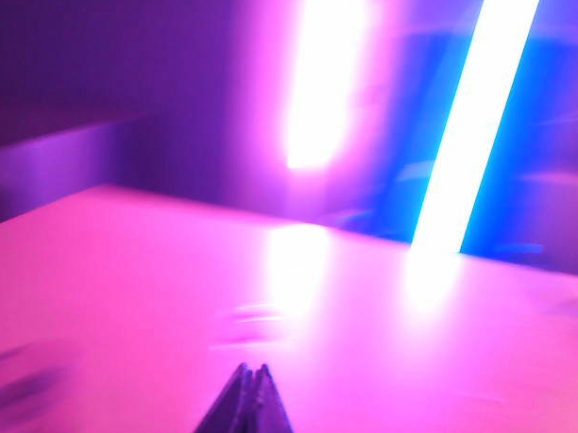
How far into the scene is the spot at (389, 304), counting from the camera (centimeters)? 71.7 cm
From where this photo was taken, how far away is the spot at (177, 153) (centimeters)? 197.6 cm
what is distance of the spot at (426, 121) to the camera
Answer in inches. 51.2 in
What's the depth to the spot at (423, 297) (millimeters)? 739 mm
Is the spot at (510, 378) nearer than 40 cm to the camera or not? no
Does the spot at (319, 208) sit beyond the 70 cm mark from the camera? yes
